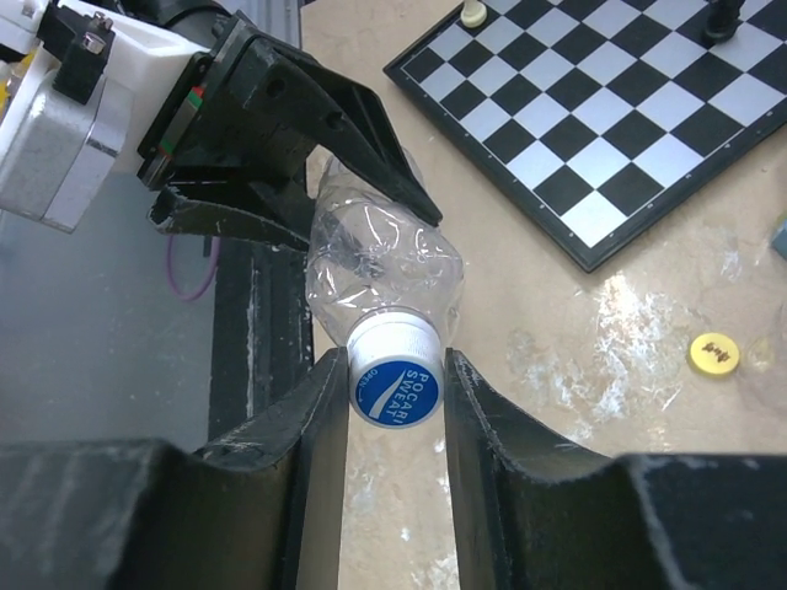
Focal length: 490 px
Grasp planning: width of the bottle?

0.059 metres.

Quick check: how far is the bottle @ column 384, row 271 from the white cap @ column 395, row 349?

0.050 metres.

